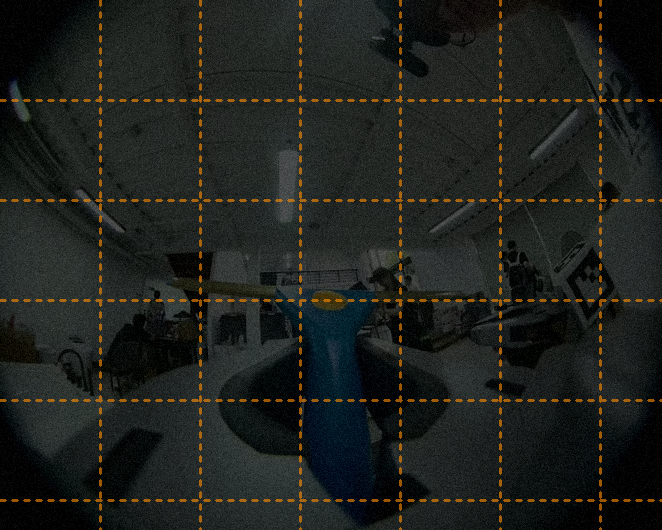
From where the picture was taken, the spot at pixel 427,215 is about 3.23 m away.
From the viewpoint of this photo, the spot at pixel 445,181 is 2.28 m away.
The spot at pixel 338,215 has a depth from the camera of 2.77 m.
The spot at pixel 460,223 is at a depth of 3.87 m.
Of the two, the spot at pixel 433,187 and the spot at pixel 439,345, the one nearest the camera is the spot at pixel 433,187.
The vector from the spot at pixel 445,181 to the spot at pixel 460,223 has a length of 2.49 m.
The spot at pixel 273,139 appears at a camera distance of 1.46 m.
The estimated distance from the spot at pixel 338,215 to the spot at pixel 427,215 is 2.18 m.
